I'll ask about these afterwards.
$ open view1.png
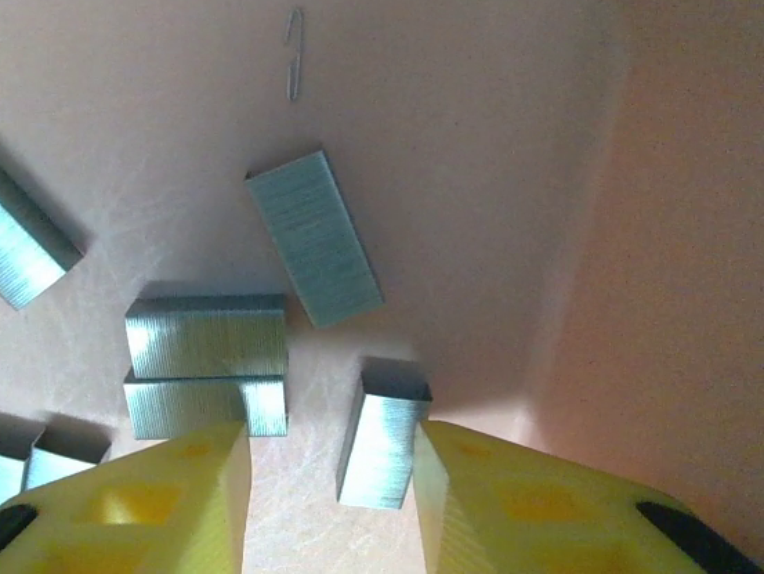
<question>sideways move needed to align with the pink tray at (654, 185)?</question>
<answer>Right: 46 mm.</answer>
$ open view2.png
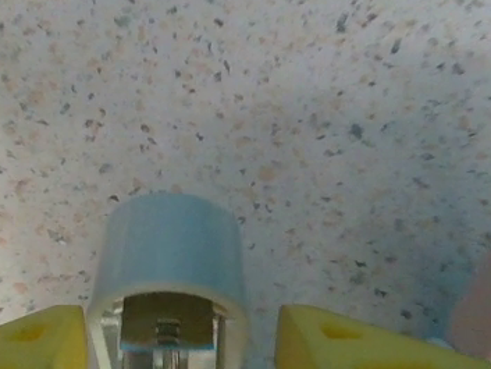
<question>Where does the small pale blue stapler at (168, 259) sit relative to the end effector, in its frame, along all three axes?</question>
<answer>Left: 2 mm; up: 26 mm; back: 12 mm.</answer>
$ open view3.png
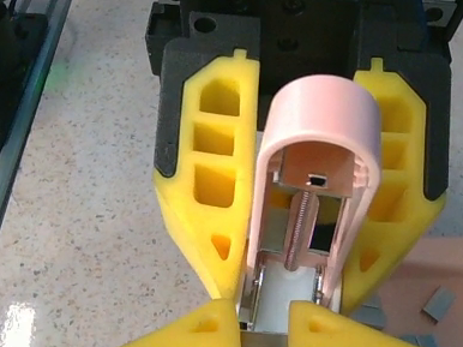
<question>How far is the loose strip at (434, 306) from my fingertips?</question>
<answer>267 mm.</answer>
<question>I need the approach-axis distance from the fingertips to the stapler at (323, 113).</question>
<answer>6 mm.</answer>
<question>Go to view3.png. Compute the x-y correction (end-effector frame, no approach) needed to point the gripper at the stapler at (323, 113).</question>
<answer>Right: 10 mm; up: 43 mm.</answer>
